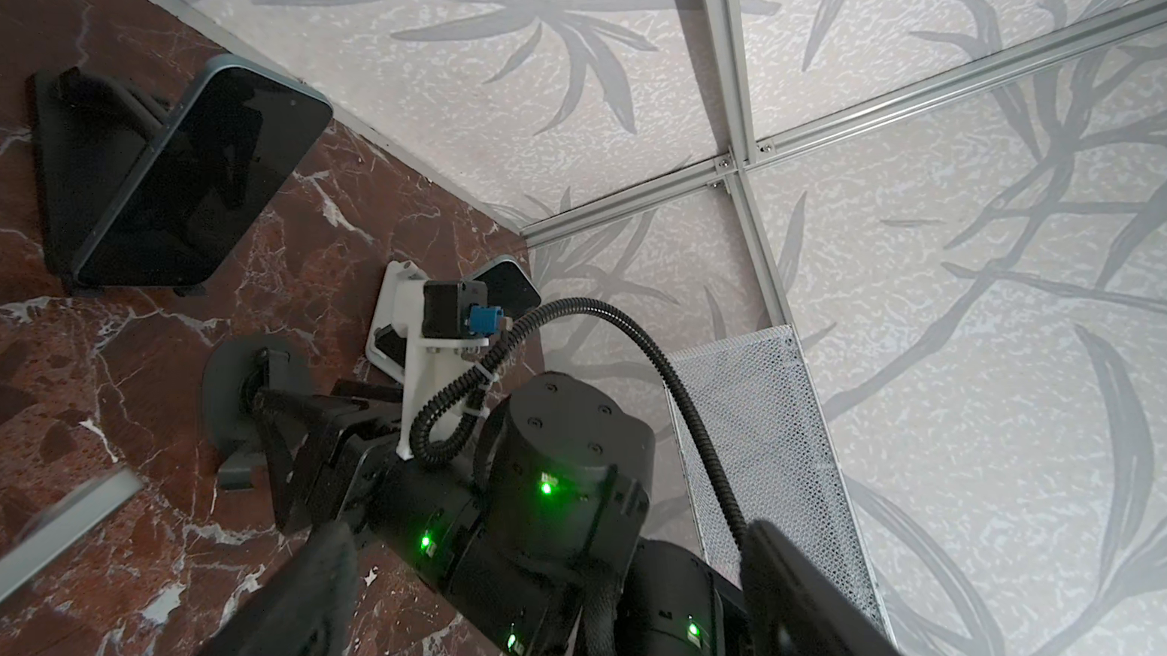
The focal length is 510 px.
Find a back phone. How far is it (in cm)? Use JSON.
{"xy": [247, 120], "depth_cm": 25.4}
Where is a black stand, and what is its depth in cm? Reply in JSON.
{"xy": [97, 120], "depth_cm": 30.5}
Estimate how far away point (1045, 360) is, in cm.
61.7
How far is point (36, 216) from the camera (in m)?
0.271
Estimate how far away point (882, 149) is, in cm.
73.9
